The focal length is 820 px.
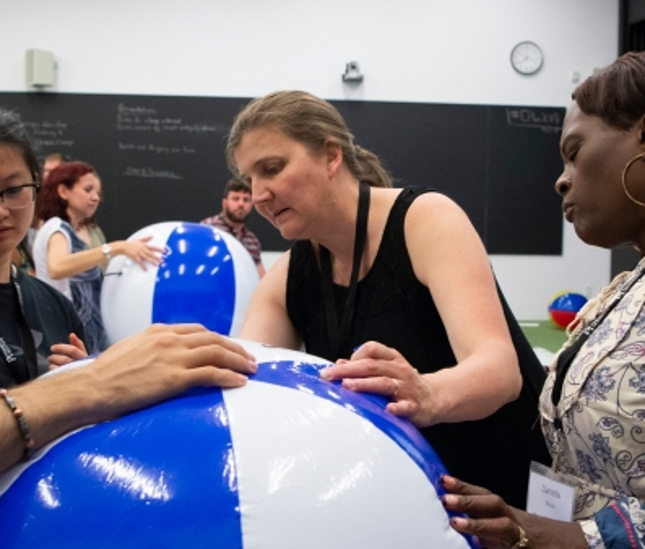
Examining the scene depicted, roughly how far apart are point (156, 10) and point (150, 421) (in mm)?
8445

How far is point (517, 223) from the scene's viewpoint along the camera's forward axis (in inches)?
368

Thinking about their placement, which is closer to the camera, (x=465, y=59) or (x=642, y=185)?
(x=642, y=185)

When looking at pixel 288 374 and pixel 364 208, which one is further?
pixel 364 208

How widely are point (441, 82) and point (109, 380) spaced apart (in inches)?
342

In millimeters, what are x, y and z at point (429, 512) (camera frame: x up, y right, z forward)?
(-259, 116, 889)

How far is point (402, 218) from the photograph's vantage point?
1581mm

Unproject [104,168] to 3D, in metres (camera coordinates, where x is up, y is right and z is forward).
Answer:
(1.11, -2.28, 8.58)

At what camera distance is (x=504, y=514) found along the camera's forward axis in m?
0.98

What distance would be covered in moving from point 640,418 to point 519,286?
843 centimetres

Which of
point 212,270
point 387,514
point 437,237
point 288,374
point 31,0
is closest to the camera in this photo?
point 387,514

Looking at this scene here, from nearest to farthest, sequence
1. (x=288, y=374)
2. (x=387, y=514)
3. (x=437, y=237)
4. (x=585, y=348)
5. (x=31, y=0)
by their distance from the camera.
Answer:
(x=387, y=514)
(x=288, y=374)
(x=585, y=348)
(x=437, y=237)
(x=31, y=0)

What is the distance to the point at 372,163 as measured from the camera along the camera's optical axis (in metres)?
1.88

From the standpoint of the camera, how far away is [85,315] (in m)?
4.07

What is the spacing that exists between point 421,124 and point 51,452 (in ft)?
28.1

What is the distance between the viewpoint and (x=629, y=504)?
3.41 feet

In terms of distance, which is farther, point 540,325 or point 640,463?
point 540,325

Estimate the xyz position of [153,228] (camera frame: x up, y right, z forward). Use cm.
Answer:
(23, -84, 409)

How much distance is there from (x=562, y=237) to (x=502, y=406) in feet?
27.3

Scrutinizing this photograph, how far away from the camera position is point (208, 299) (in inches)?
149

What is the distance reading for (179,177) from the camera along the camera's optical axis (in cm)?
875

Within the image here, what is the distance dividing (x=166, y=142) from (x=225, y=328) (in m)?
5.36

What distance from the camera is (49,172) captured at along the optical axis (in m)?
4.32
